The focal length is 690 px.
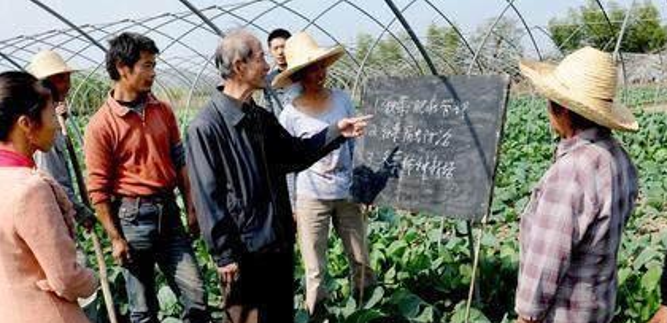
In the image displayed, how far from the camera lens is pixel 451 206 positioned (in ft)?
12.1

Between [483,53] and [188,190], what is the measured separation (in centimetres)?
1696

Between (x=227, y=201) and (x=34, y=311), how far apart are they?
1029 mm

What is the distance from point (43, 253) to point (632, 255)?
14.5 feet

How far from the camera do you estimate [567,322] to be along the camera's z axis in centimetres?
235

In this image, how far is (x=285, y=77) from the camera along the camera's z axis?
3883mm

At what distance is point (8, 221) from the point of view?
2.08 meters

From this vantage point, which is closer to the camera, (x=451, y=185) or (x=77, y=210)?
(x=77, y=210)

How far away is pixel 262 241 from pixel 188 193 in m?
0.92

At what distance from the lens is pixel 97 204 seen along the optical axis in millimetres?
3559

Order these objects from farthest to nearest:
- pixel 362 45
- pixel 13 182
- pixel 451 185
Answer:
pixel 362 45, pixel 451 185, pixel 13 182

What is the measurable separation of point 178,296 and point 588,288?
255 cm

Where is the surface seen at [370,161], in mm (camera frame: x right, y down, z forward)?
(223, 1, 4124)

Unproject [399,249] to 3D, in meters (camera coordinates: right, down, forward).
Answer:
(0.50, 0.66, 5.19)

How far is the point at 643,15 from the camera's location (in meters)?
45.4

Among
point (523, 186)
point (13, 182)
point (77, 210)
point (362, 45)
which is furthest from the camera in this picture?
point (362, 45)

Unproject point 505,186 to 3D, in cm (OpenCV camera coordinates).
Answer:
(217, 32, 870)

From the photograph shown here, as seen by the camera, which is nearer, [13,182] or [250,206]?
[13,182]

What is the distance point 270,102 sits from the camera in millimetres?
5742

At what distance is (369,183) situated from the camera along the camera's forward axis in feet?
13.5

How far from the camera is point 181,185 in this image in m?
3.88

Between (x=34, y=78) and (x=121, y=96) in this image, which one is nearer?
(x=34, y=78)

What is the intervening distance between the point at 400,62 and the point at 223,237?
66.8 feet
